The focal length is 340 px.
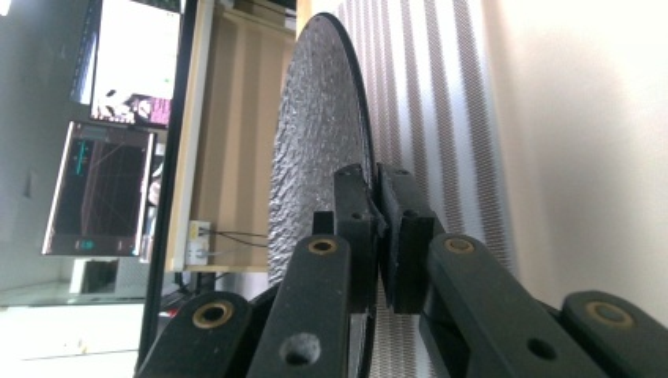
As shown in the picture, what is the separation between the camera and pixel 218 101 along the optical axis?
56.12 inches

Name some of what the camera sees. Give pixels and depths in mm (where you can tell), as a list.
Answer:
- striped mat (434,101): 212 mm
- plate (315,148)

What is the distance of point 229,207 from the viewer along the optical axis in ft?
4.479

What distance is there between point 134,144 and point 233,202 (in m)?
0.598

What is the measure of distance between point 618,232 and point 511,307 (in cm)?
9.3

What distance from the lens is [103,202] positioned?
4.795 ft

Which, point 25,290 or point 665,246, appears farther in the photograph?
point 25,290

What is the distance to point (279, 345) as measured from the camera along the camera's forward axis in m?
0.051

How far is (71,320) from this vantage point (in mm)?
2589

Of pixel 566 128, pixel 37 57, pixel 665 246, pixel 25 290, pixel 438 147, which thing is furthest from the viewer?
pixel 37 57

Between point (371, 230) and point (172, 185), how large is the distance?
47.61 inches

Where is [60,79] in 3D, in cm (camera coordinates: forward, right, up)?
(263.6, -211.7, 84.8)

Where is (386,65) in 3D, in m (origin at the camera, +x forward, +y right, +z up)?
(0.262, 0.042, 0.095)

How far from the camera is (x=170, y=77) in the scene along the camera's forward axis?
167.0cm

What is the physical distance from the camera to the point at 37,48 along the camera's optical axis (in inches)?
102.42

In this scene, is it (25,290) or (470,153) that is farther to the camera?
(25,290)

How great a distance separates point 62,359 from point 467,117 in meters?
3.393

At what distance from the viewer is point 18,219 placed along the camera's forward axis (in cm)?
244.3
